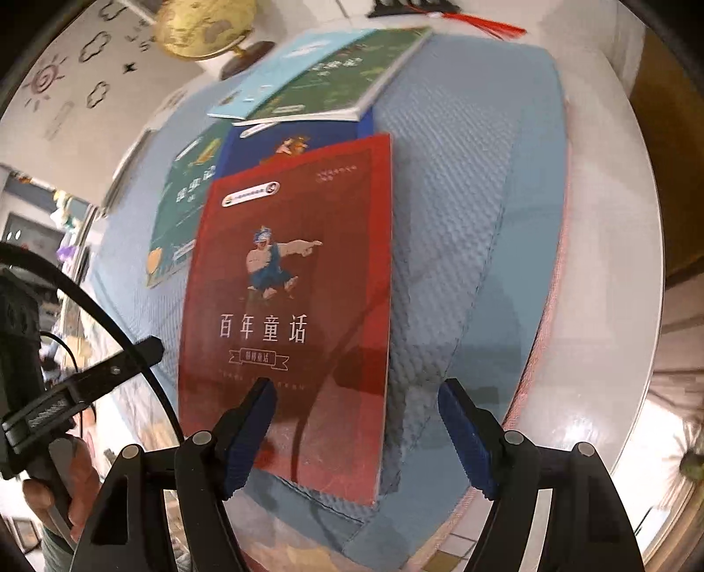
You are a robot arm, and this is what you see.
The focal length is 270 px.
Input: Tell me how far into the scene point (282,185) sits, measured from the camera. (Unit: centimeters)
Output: 17.7 cm
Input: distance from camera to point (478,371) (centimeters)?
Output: 12.4 cm
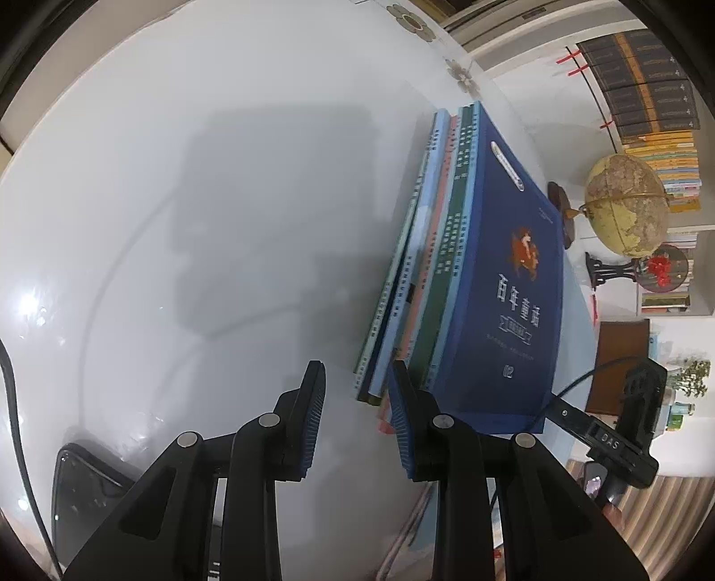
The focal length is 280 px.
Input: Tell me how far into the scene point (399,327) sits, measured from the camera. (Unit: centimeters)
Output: 13.9 cm
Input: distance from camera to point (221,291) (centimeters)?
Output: 12.4 cm
